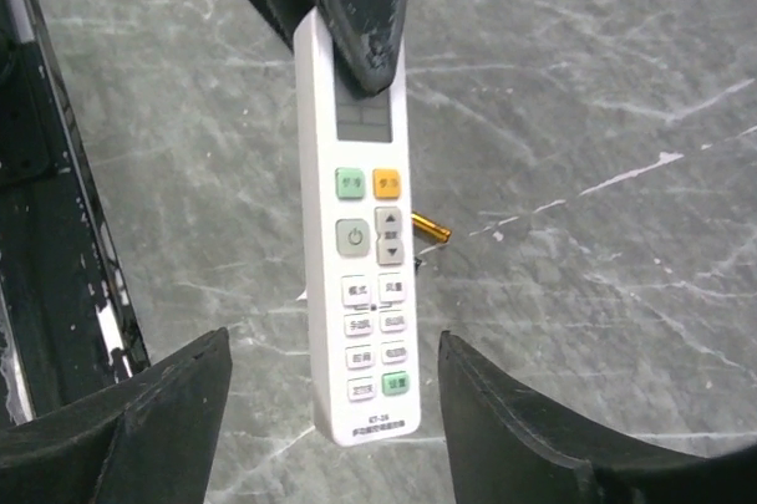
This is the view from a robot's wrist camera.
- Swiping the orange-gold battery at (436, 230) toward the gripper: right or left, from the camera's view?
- left
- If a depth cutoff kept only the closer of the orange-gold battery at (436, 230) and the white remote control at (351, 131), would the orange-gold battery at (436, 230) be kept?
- no
